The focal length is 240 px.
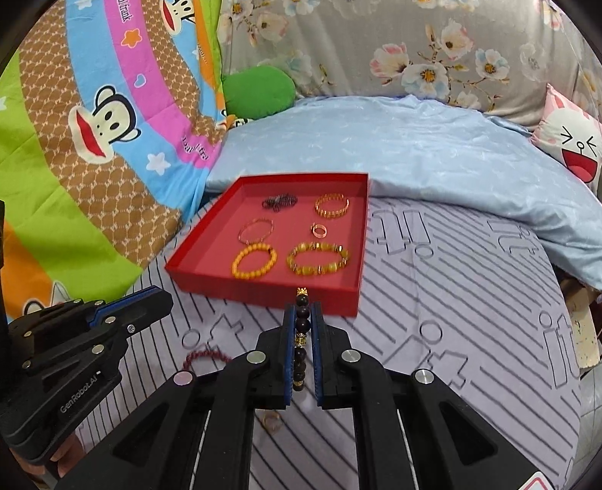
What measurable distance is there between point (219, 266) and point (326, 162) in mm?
285

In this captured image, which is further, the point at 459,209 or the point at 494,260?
the point at 459,209

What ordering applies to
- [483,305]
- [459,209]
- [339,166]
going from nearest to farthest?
1. [483,305]
2. [459,209]
3. [339,166]

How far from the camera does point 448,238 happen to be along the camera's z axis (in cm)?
29.4

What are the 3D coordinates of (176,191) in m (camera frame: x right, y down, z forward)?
(-0.278, -0.121, 0.468)

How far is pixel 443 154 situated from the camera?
1.424 ft

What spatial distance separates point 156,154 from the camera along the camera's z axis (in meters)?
0.45

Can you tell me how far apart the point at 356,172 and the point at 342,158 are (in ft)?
0.23

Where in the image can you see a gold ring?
[271,420]

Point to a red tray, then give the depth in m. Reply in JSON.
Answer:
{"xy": [264, 296], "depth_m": 0.243}

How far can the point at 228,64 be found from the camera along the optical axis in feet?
2.69

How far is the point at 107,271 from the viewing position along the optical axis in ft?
1.07

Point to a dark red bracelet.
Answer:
[203, 354]

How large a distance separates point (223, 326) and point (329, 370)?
20.7cm

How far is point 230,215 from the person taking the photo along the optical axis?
413 millimetres

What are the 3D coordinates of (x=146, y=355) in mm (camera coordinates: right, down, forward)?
(-195, 136, 226)

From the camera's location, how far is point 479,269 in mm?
244

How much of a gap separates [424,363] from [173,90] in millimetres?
816

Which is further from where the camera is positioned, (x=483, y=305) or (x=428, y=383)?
(x=483, y=305)

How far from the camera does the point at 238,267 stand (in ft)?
1.04
